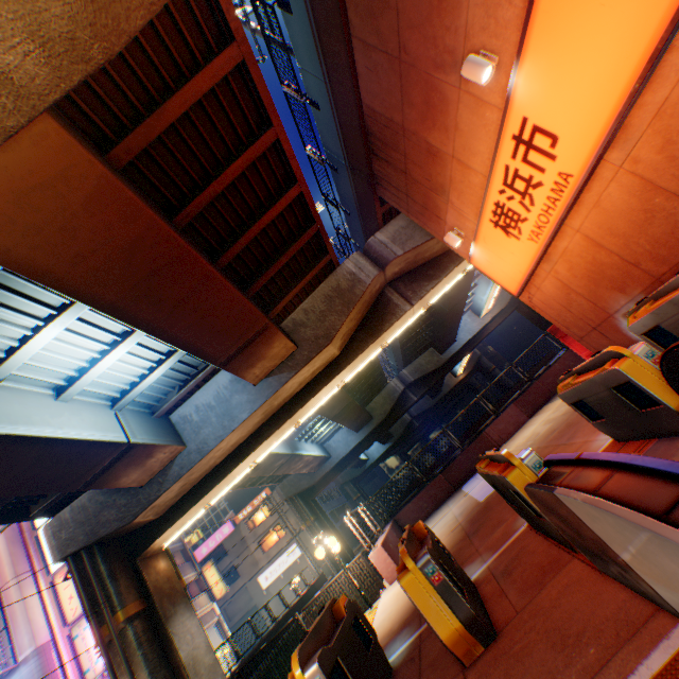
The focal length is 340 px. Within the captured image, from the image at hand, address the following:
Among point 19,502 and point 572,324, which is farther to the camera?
point 19,502

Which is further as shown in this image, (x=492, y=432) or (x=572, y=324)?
(x=492, y=432)

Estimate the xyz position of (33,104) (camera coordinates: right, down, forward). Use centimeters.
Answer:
(-318, -244, 353)

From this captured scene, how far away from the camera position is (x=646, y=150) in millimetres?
4504

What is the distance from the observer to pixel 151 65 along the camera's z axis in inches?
235

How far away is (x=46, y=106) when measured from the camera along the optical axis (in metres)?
3.60

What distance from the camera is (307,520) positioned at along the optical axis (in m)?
31.7

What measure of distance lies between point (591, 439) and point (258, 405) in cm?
972

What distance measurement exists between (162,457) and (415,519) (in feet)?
34.7

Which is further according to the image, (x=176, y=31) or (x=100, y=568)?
(x=100, y=568)

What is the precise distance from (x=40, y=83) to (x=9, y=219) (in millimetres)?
2195

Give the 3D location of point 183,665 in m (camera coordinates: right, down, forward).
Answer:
(-5.24, 10.92, 11.36)

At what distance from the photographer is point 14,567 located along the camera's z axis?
866 inches

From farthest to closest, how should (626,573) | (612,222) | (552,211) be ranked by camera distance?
(552,211) → (612,222) → (626,573)

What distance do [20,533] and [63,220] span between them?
29714 millimetres

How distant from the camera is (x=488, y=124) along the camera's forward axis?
6141 millimetres

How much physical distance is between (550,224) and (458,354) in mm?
29545

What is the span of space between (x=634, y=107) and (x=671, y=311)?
2926 millimetres

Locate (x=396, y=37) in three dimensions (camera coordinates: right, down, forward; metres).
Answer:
(1.07, -5.67, 6.38)

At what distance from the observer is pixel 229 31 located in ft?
20.4

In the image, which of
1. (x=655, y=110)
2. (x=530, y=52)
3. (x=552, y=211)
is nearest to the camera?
(x=655, y=110)

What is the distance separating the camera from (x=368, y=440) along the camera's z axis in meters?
33.7

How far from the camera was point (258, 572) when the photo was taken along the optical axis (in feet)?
137
